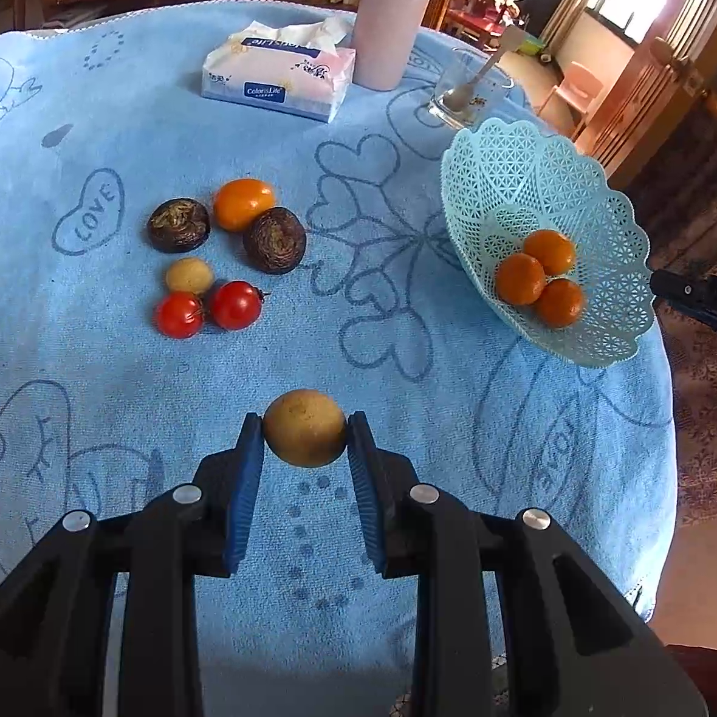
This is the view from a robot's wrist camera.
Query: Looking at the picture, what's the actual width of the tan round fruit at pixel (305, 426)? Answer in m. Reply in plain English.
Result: The real width of the tan round fruit at pixel (305, 426) is roughly 0.026 meters.
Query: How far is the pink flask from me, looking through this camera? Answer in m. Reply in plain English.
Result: The range from the camera to the pink flask is 0.253 meters.
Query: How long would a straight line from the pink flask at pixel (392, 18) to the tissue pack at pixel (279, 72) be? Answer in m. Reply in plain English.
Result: The tissue pack lies at a distance from the pink flask of about 0.127 meters.
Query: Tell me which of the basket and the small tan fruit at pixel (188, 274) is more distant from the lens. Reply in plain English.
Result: Between the basket and the small tan fruit at pixel (188, 274), the object deeper in the scene is the basket.
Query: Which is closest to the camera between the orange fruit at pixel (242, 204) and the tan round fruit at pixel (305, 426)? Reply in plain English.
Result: Between the orange fruit at pixel (242, 204) and the tan round fruit at pixel (305, 426), the one more in the foreground is the tan round fruit.
